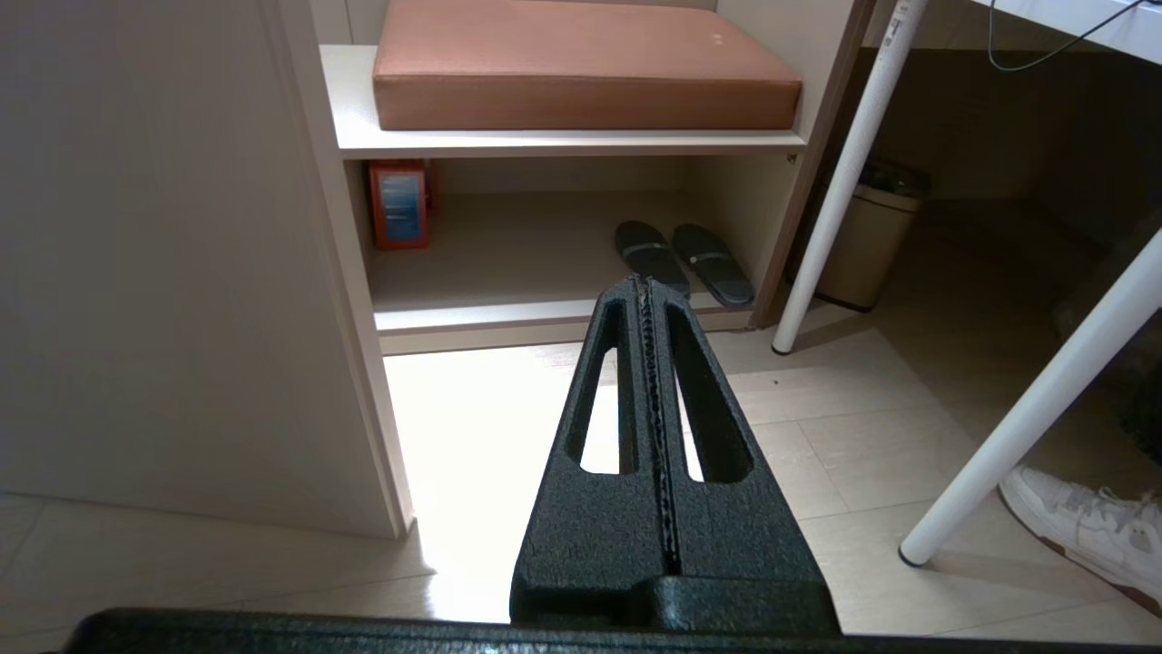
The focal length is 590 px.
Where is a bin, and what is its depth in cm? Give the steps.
Location: (862, 245)
Edge pixels: (843, 306), (901, 166)
Span in the image = sqrt((901 - 843)^2 + (306 - 166)^2) = 152 px
True span ≈ 32.6 cm
Depth = focal length * true span / span in the image = 590 * 32.6 / 152 = 126.5 cm
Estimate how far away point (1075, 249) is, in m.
1.591
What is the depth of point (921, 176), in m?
1.222
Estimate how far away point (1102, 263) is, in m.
1.218
